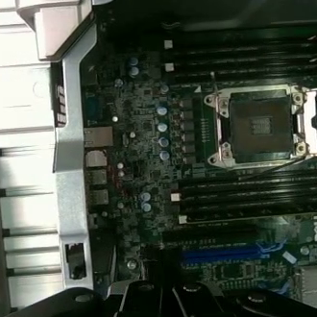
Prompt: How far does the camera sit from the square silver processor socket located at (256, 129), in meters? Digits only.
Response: 0.355

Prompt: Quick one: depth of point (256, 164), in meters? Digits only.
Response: 0.357

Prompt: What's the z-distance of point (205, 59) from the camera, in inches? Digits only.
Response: 13.6

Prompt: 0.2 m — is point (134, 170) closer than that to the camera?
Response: no

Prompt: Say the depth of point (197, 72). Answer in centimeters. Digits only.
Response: 34.7

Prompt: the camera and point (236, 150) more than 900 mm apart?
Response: no

